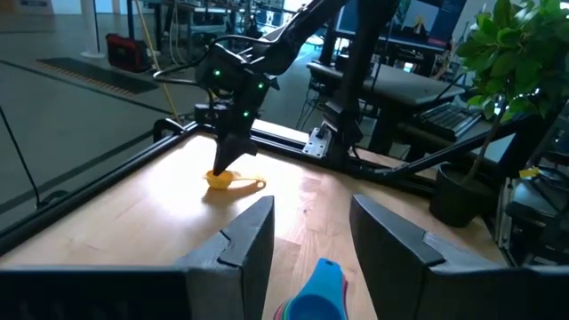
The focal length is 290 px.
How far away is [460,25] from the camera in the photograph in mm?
1337

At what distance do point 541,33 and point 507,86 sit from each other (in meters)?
0.079

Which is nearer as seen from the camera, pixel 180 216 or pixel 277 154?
pixel 180 216

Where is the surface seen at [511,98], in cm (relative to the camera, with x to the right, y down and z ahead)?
(35.9, -10.3, 45.5)

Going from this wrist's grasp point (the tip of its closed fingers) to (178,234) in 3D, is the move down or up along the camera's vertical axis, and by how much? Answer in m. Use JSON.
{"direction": "down", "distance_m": 0.091}

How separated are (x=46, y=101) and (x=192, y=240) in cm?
317.2

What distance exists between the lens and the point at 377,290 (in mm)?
83

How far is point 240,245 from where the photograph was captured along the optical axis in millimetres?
68

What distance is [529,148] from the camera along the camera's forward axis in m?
0.578

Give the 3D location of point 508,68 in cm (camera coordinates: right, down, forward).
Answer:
(33.3, -14.2, 42.6)

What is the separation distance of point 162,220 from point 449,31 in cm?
147.9

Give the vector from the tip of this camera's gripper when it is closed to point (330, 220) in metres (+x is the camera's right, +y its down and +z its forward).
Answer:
(0.071, 0.090, 0.432)

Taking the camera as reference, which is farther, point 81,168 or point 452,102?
point 81,168

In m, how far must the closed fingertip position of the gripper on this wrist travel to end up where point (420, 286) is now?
0.053

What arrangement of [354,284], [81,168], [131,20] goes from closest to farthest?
[354,284]
[81,168]
[131,20]

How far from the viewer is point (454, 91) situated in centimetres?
126.1

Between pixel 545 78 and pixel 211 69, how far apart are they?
51.5cm

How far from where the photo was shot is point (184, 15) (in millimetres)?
4633

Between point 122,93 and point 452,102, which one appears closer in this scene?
point 452,102

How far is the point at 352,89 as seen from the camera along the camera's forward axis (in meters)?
0.643

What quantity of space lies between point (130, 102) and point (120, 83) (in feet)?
2.144

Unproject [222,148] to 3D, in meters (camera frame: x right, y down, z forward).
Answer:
(-0.120, -0.026, 0.539)

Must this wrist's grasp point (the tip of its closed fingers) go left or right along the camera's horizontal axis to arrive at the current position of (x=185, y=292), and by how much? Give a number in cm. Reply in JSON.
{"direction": "left", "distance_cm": 2.3}

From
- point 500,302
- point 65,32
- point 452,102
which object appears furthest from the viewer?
point 65,32

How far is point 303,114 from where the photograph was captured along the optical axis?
3227mm

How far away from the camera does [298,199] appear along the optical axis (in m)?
0.583

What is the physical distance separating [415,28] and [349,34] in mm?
453
